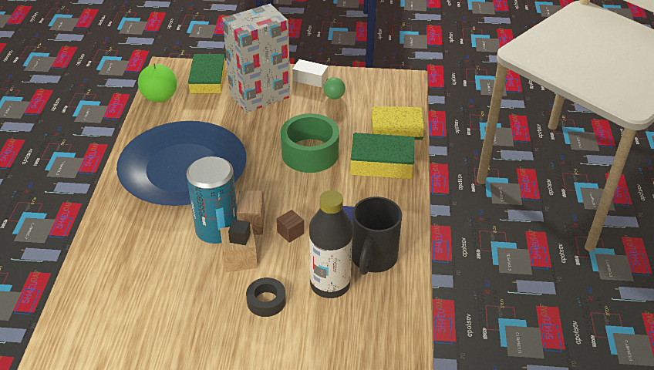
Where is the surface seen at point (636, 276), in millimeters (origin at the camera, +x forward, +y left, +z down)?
(2134, -835, 246)

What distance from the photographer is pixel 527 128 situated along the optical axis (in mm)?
2596

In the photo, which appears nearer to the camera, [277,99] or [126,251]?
[126,251]

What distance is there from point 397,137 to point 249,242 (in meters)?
0.333

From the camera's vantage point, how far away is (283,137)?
1.289 meters

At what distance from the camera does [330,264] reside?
3.468 feet

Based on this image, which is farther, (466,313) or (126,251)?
(466,313)

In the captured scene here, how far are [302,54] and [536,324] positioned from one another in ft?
4.497

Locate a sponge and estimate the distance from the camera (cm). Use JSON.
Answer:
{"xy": [398, 121], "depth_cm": 135.1}

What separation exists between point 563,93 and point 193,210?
118.6cm

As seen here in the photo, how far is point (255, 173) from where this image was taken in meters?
1.295

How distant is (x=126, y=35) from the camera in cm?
298.8

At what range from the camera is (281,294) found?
1.088 meters

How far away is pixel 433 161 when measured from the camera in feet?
8.112

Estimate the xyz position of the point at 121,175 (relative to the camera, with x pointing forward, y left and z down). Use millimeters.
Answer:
(1265, 329, -15)

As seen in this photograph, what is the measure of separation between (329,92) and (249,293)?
0.472m

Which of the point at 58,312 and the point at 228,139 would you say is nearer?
the point at 58,312

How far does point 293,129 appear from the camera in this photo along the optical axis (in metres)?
1.329
